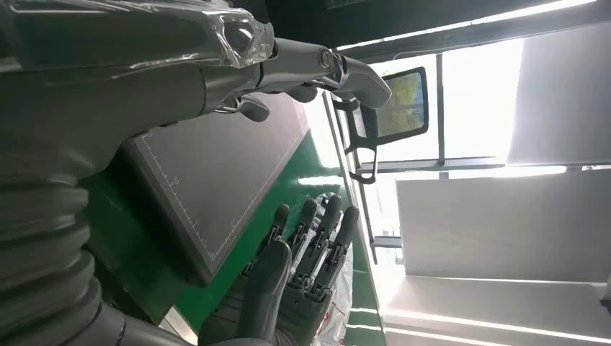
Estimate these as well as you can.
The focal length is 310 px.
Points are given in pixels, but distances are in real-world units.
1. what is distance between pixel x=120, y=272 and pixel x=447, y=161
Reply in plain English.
Looks like 3.62 m.
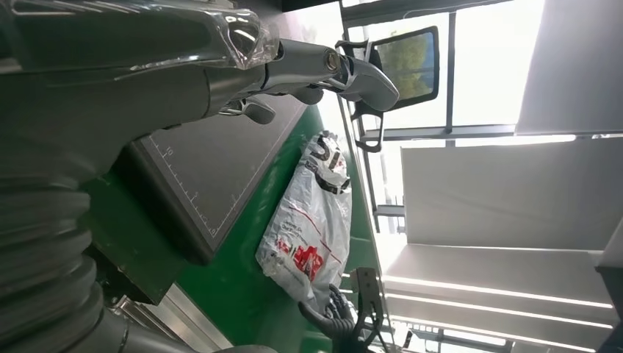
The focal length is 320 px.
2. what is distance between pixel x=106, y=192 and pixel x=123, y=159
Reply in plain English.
Looks like 0.03 m.
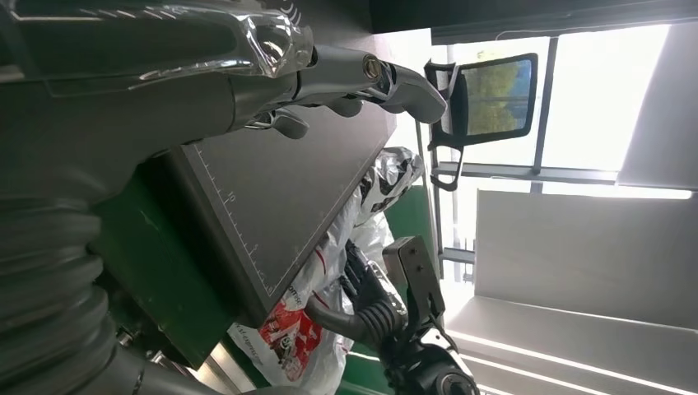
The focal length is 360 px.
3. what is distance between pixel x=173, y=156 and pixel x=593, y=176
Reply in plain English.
Looks like 3.67 m.
